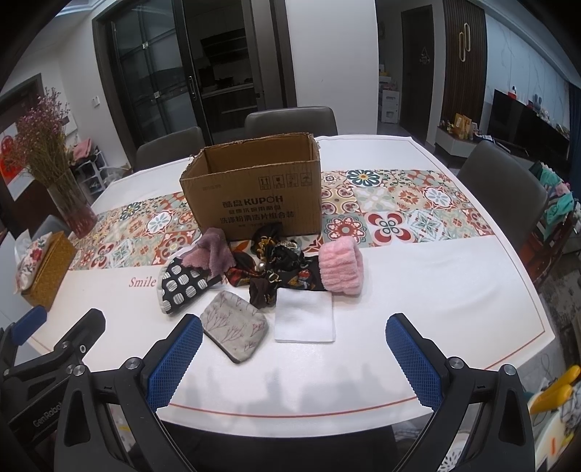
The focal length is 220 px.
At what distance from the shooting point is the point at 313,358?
27.6cm

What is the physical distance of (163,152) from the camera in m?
0.82

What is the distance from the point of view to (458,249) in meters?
0.37

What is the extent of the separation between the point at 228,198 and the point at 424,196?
462 mm

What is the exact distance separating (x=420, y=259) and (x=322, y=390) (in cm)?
28.1

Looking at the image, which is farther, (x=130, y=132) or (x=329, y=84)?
(x=130, y=132)

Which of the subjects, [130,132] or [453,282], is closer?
[453,282]

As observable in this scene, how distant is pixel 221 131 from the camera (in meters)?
3.23

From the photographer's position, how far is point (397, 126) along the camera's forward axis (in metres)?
3.05

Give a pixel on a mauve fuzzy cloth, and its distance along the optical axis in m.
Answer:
(211, 252), 0.371 m

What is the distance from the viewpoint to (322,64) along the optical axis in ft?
3.67

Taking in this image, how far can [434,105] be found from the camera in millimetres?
1960

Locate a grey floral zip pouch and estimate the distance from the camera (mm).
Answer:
[234,330], 298 mm

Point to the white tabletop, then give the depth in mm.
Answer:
(418,283), 333 mm

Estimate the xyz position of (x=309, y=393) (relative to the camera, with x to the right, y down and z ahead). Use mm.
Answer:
(20, 182, 243)

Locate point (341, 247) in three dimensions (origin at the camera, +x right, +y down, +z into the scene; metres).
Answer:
(0.066, -0.004, 0.306)

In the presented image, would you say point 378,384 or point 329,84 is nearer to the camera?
point 378,384

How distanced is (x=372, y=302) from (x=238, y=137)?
322.8 centimetres

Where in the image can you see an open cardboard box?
(254, 192)

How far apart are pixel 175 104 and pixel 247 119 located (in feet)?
3.83

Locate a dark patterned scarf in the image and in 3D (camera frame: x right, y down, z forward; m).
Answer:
[280, 267], at (-0.022, 0.027, 0.352)

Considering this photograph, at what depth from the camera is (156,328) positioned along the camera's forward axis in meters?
0.32

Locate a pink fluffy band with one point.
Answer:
(341, 265)
